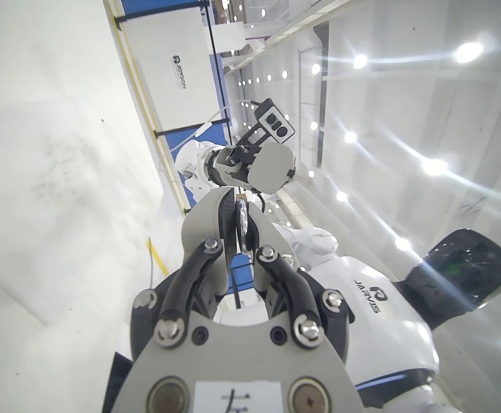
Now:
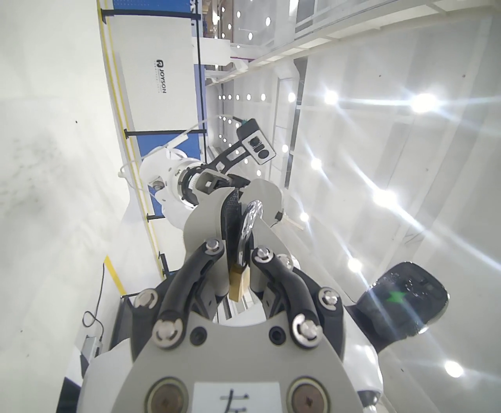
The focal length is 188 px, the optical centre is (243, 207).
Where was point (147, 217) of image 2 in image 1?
[184, 209]
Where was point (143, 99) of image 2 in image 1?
[166, 98]
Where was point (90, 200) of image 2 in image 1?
[125, 192]
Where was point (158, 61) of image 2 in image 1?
[174, 58]
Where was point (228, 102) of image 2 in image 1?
[249, 87]
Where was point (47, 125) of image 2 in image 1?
[75, 123]
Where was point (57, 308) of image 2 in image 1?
[104, 289]
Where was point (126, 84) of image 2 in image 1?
[149, 87]
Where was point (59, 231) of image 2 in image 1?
[99, 219]
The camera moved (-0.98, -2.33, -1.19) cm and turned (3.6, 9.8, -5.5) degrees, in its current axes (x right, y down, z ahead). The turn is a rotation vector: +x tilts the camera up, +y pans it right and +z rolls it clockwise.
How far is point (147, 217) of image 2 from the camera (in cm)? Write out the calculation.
Same point in image 1: (184, 209)
Lens distortion: small
Corrected for the turn = (184, 209) rotated by (-3.6, -9.8, 5.5) degrees = (146, 214)
Parallax in y = 214 − 217 = -3 px, too small to triangulate
Estimated depth ≈ 382.4 cm
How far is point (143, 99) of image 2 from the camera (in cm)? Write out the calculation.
Same point in image 1: (166, 98)
Lens distortion: small
Corrected for the turn = (166, 98) rotated by (-3.6, -9.8, 5.5) degrees = (140, 96)
Parallax in x = 140 − 143 = -3 px, too small to triangulate
Estimated depth ≈ 264.0 cm
